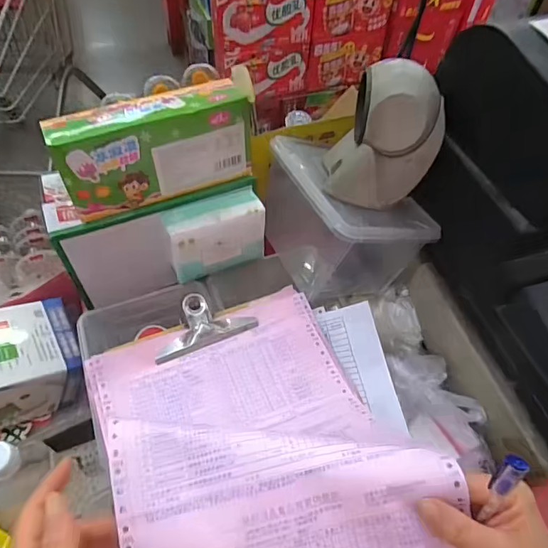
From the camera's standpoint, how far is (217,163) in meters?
0.516

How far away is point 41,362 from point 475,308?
0.498 metres

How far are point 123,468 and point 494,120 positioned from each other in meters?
0.463

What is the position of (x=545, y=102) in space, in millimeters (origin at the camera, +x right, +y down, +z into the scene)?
(240, -151, 391)

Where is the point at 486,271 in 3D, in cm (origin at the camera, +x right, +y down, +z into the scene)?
(22.7, -0.2, 46.9)

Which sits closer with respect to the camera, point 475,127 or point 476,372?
point 475,127

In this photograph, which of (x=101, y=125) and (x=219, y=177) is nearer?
(x=101, y=125)

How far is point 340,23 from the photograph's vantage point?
165.5cm

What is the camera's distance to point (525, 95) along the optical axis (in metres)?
0.409

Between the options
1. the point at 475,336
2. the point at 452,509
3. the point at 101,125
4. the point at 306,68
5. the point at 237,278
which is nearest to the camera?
the point at 452,509

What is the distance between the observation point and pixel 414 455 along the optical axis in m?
0.305

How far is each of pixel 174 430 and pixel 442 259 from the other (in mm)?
372

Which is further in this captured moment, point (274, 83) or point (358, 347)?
point (274, 83)

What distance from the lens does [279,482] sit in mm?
303

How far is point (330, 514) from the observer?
299 mm

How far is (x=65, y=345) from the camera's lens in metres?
0.527

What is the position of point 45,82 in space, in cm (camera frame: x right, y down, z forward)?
(-78.9, -66.3, 154.9)

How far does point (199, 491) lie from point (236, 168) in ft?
1.179

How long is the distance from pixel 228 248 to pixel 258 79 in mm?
1381

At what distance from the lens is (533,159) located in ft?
1.363

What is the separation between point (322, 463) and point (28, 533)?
0.196 meters

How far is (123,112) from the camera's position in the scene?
453 mm

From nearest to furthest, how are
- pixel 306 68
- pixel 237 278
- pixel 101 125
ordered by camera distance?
pixel 101 125
pixel 237 278
pixel 306 68
